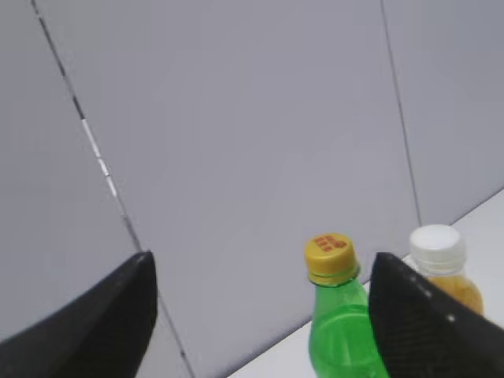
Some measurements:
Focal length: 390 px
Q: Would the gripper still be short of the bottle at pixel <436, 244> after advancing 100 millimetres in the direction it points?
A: yes
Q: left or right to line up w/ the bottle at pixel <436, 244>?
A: right
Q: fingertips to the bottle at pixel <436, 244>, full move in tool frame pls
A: 149 millimetres to the right, then 94 millimetres down, then 186 millimetres forward
